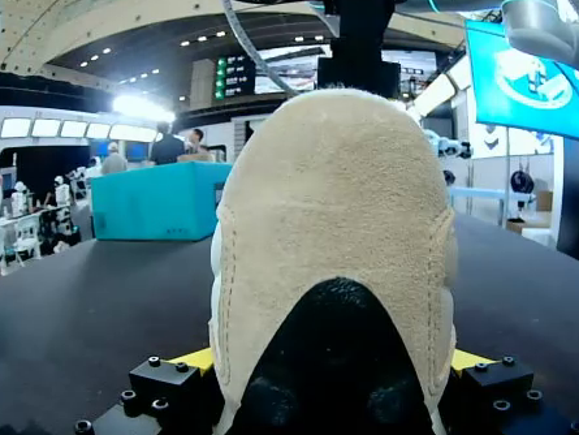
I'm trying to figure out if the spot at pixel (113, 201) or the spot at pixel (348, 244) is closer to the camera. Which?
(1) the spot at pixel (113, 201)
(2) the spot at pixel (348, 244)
(2)
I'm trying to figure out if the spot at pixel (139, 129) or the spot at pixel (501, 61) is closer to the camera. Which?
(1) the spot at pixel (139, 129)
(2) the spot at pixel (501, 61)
(2)
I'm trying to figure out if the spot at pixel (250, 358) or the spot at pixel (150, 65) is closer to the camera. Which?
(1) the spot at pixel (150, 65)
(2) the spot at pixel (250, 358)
(2)
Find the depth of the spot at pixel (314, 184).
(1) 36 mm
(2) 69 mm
(2)
